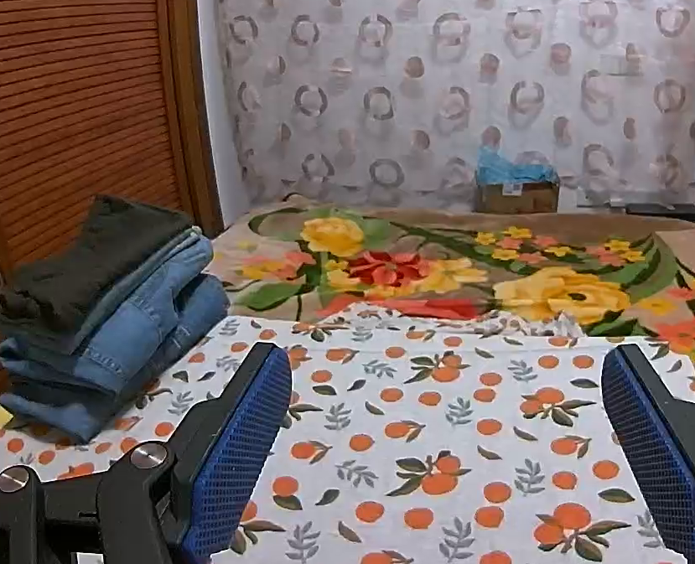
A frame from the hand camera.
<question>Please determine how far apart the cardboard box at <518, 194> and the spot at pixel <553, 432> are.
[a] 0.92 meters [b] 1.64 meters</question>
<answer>[b] 1.64 meters</answer>
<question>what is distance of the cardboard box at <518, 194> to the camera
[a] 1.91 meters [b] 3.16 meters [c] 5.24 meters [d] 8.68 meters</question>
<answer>[a] 1.91 meters</answer>
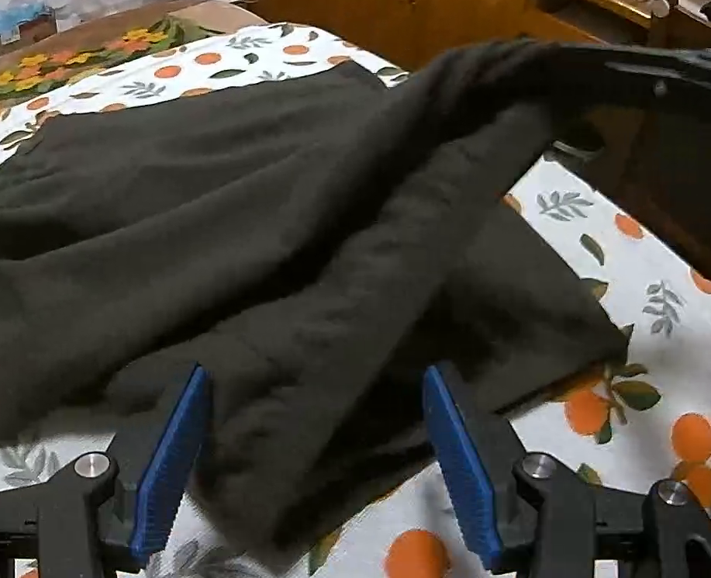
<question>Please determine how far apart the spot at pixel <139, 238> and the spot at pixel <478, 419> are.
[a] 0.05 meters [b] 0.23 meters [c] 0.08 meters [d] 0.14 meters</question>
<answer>[d] 0.14 meters</answer>
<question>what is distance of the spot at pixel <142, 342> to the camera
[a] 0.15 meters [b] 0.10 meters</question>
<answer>[a] 0.15 meters</answer>
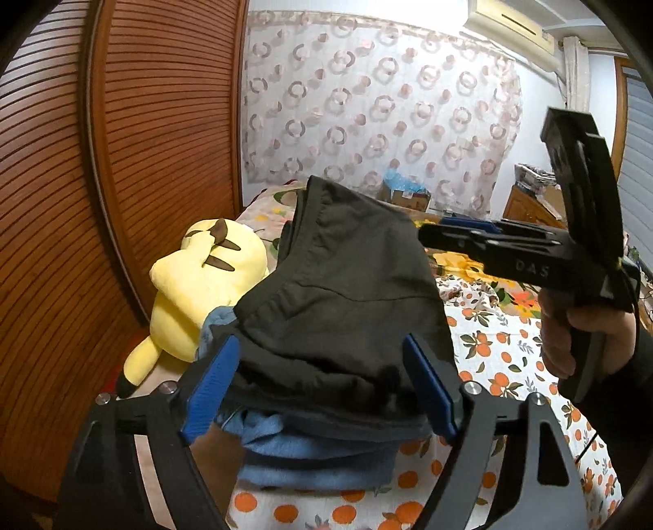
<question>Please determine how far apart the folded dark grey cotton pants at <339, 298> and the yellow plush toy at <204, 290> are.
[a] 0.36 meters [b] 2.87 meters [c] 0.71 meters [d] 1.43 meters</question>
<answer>[a] 0.36 meters</answer>
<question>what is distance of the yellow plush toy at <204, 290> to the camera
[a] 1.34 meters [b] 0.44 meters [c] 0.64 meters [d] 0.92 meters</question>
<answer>[b] 0.44 meters</answer>
